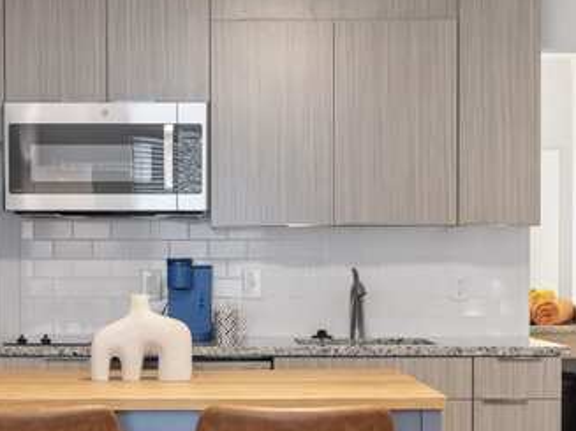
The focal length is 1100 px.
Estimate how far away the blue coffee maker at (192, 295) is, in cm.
440.6
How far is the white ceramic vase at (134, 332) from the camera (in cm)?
280.9
